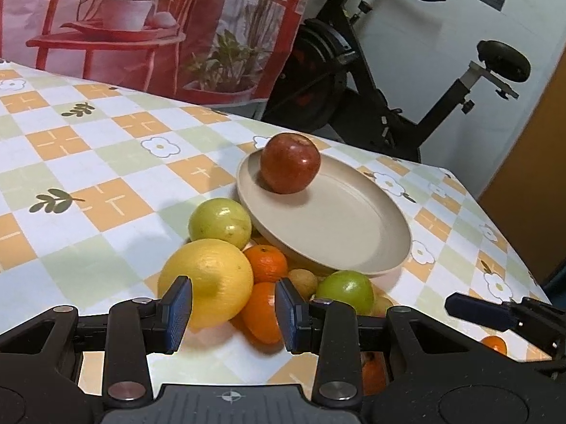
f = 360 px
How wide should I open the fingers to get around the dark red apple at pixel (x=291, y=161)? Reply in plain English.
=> 6.4 cm, roughly.
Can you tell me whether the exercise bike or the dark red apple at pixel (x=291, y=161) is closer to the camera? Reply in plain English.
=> That's the dark red apple.
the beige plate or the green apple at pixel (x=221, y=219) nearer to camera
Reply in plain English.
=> The green apple sits closer.
